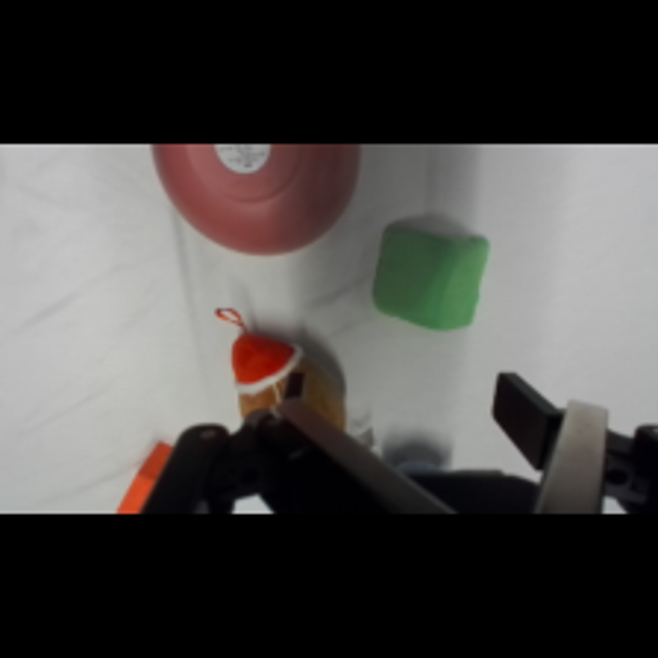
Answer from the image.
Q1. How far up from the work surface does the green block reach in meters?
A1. Around 0.044 metres.

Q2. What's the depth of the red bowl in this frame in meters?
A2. Around 0.263 metres.

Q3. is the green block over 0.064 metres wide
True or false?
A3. True.

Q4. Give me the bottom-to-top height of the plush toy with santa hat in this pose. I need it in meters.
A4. Around 0.067 metres.

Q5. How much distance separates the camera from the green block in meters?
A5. Around 0.301 metres.

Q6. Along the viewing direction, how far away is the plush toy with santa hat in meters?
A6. Around 0.301 metres.

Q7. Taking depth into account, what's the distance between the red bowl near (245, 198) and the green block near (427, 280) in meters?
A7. Around 0.160 metres.

